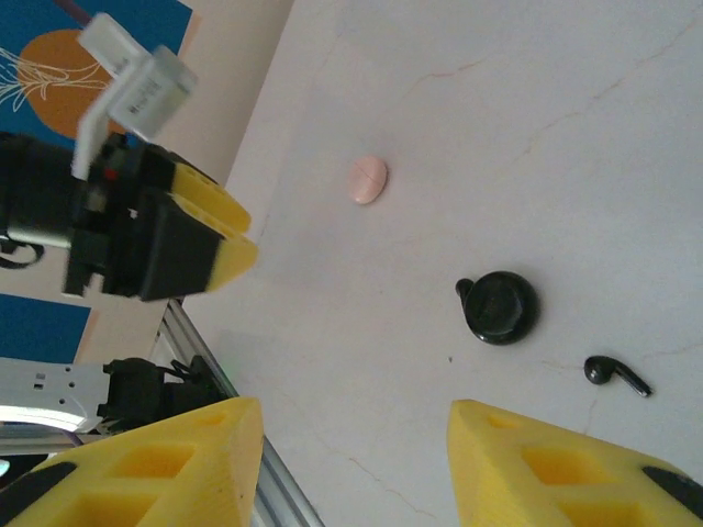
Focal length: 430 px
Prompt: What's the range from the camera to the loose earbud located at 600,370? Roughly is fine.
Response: It's roughly 0.23 meters from the lens.

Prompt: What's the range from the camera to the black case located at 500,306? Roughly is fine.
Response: It's roughly 0.27 meters from the lens.

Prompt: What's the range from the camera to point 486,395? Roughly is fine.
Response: It's roughly 0.29 meters from the lens.

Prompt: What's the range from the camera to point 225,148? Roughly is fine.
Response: It's roughly 0.80 meters from the lens.

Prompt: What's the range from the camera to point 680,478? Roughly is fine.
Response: It's roughly 0.06 meters from the lens.

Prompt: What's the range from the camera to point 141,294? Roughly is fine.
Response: It's roughly 0.23 meters from the lens.

